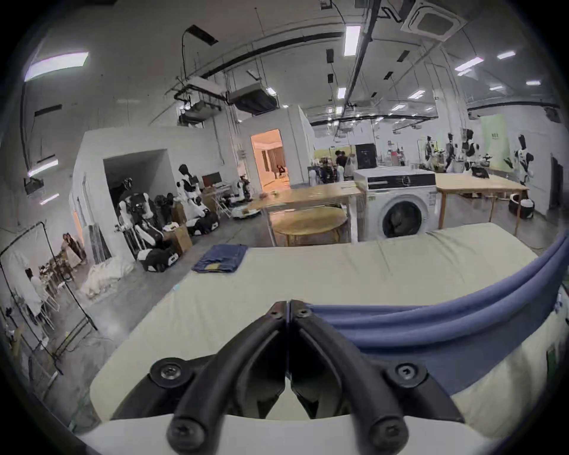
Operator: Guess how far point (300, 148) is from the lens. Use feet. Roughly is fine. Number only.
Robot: 18
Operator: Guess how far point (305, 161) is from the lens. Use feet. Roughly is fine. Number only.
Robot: 19
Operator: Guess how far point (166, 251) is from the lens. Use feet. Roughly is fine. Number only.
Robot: 7
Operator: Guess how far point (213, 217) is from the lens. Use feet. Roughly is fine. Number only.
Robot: 11
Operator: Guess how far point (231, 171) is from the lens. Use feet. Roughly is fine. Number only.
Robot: 18
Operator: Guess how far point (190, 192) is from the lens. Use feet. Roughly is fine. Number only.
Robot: 10
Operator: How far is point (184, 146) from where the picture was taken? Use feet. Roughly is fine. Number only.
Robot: 14
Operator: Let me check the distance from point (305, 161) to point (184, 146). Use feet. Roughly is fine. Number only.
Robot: 13
